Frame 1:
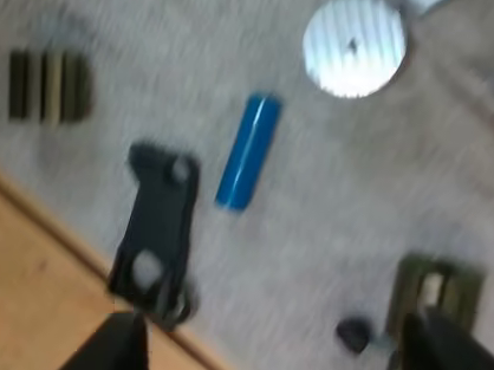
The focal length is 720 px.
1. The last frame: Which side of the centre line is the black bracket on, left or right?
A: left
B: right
A
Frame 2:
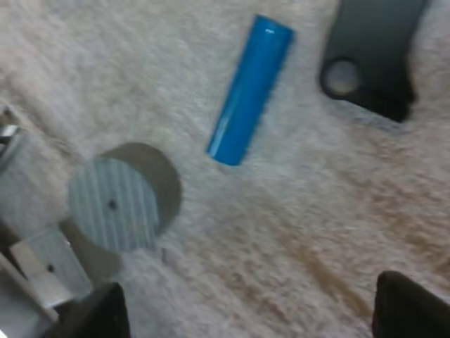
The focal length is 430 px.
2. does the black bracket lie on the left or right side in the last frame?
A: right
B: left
A
